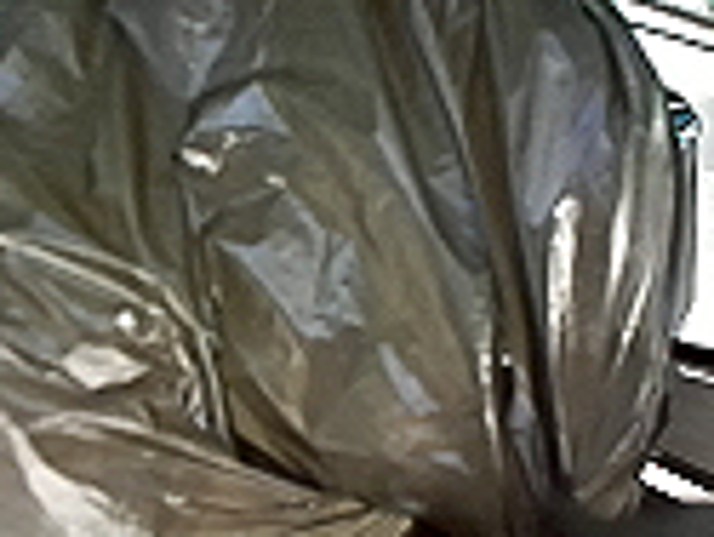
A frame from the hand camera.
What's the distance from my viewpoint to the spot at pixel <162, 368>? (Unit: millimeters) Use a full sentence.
Measured from the camera, the spot at pixel <162, 368> is 148 mm away.

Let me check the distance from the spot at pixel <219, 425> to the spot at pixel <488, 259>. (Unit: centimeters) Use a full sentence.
The distance of the spot at pixel <219, 425> from the spot at pixel <488, 259> is about 8.7 cm.

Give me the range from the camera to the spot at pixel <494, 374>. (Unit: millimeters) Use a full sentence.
Along the camera's viewing axis, the spot at pixel <494, 374> is 127 mm out.

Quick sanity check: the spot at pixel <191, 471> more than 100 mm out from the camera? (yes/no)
Yes

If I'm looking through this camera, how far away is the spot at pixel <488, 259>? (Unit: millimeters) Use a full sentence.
Along the camera's viewing axis, the spot at pixel <488, 259> is 128 mm out.

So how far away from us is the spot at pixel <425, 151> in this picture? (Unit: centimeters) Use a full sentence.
The spot at pixel <425, 151> lies at roughly 13.2 cm from the camera.

